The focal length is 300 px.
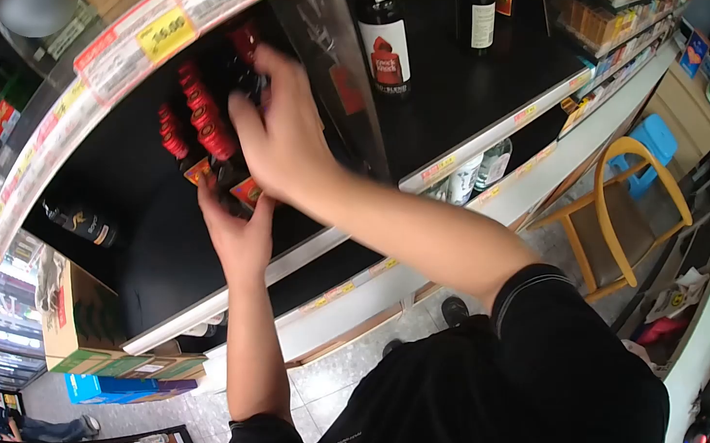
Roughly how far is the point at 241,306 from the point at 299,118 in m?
0.236

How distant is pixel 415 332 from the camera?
1.402m

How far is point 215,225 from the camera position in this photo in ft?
1.118

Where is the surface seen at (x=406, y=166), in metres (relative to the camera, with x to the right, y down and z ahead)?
(0.108, -0.112, 0.603)

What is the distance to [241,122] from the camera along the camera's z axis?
231 millimetres

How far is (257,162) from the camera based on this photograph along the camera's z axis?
231mm

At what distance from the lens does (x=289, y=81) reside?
0.235 metres

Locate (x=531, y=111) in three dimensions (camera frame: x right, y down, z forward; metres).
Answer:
(0.313, -0.188, 0.430)

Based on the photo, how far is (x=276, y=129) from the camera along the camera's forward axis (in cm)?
22.9

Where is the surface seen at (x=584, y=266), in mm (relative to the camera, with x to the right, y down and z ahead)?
(971, 194, 968)

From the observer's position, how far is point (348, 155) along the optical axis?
0.487 m

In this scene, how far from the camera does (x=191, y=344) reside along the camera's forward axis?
90.7cm

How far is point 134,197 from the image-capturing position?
1.611 feet
